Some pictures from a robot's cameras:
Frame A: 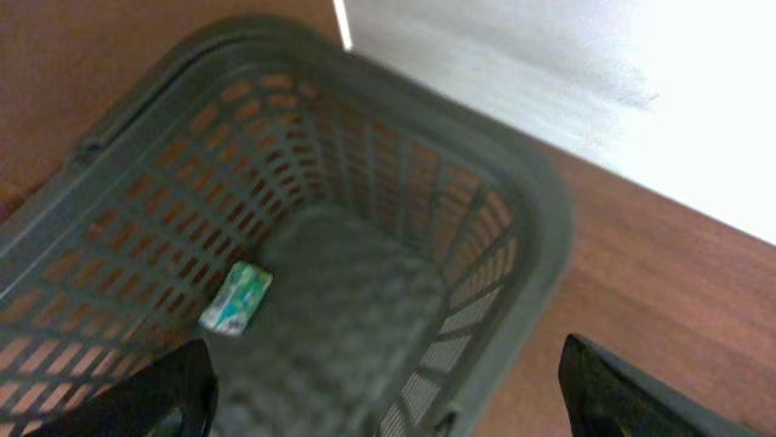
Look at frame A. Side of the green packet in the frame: left.
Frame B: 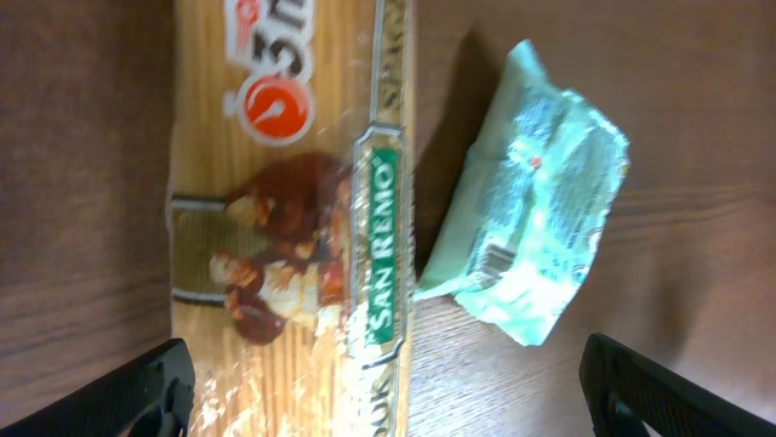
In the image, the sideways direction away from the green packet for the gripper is left.
